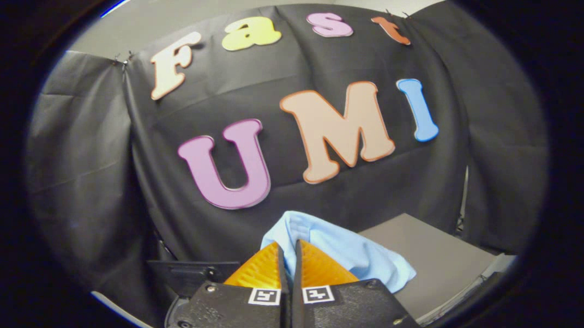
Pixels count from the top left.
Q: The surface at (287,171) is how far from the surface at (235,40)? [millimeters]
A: 622 mm
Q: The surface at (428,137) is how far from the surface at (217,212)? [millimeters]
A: 871 mm
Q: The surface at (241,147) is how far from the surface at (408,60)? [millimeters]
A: 823 mm
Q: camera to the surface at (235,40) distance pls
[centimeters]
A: 50.8 cm
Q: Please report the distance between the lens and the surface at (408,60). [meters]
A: 0.529 m
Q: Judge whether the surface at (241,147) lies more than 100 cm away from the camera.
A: no
